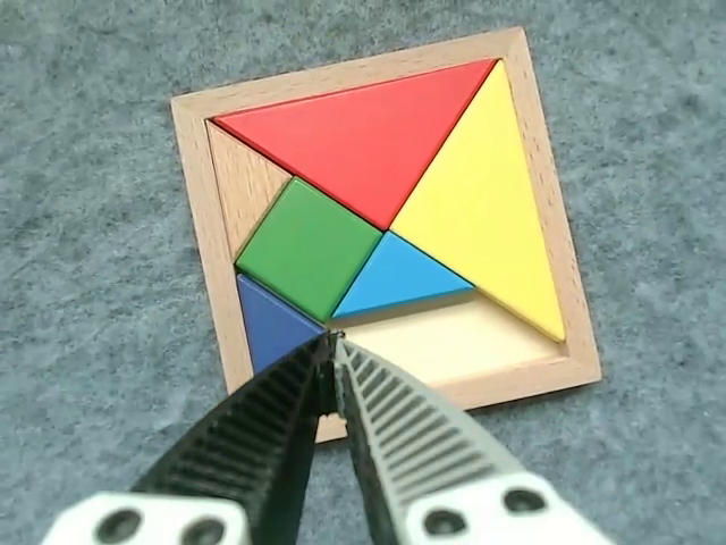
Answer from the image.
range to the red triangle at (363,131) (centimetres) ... 17.0
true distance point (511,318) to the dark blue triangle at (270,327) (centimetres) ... 8.0
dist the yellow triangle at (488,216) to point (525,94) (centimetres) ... 4.3
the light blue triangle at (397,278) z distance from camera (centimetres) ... 16.7
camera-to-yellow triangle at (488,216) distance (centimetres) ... 16.8
